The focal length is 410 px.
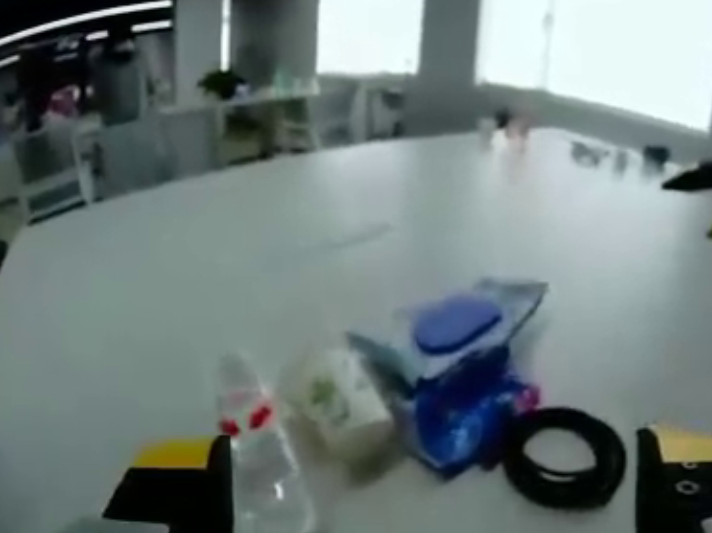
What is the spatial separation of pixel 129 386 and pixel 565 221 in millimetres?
784

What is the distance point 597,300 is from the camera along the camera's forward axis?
487 millimetres

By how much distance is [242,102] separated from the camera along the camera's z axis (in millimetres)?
3117

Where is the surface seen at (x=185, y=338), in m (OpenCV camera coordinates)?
(-0.202, 0.082, 0.444)

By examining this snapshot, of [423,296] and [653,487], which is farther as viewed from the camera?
[423,296]

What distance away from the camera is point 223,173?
104.6 centimetres

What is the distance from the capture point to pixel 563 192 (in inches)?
35.75

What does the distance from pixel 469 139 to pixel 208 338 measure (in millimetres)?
1303

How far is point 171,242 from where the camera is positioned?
67.6 cm

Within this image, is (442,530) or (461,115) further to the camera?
(461,115)

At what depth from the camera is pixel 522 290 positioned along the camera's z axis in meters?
0.45

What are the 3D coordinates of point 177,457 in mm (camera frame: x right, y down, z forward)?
(-49, 49, 92)

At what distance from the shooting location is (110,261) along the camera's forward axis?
2.020ft

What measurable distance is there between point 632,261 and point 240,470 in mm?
662

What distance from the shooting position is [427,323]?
0.42 m

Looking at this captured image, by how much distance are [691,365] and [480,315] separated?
0.899 ft

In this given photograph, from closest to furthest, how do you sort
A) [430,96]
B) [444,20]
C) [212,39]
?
[444,20]
[430,96]
[212,39]

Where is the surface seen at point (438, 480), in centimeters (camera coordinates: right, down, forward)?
(5.8, 16.6, 28.0)

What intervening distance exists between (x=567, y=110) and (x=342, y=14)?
270.7cm

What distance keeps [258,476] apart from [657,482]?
25.1cm

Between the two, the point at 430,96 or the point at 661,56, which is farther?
the point at 430,96

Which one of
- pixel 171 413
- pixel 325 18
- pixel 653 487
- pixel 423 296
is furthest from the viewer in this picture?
pixel 325 18

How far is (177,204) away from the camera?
33.38 inches
